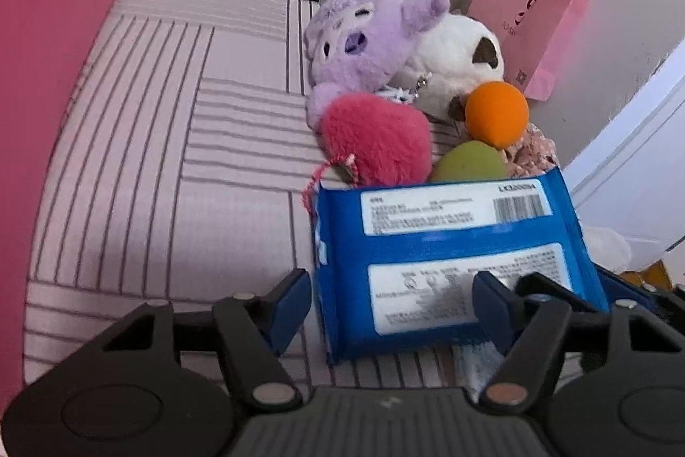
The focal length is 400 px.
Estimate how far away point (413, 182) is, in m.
0.20
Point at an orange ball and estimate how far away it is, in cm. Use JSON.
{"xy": [495, 111], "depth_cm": 22.1}
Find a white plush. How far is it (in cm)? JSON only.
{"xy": [444, 56], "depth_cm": 23.6}
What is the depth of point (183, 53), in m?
0.22
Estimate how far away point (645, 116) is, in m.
0.67
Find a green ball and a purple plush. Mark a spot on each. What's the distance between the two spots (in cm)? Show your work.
Green ball: pixel (474, 161), depth ~ 20.9 cm
Purple plush: pixel (362, 36), depth ~ 22.2 cm
Gap in the image plane ~ 9.7 cm
Depth gap = 22.2 - 20.9 = 1.3 cm
Total distance = sqrt(gap in the image plane**2 + depth gap**2) = sqrt(9.7**2 + 1.3**2) = 9.8 cm
